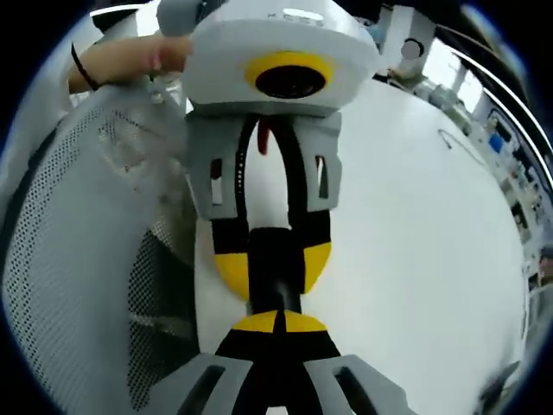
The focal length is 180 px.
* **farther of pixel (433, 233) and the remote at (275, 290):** pixel (433, 233)
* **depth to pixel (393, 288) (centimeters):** 15
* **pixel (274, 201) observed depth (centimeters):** 19
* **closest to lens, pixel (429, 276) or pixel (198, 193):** pixel (198, 193)
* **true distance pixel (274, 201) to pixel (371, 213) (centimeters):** 11
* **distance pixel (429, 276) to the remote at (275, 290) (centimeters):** 19
